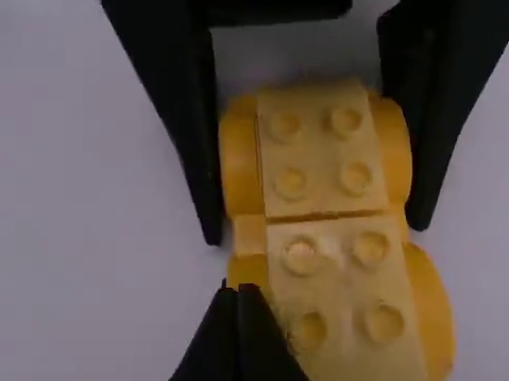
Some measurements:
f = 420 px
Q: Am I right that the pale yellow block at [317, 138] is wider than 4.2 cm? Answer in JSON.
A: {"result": false}
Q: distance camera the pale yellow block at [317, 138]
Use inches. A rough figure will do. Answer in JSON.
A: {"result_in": 4}
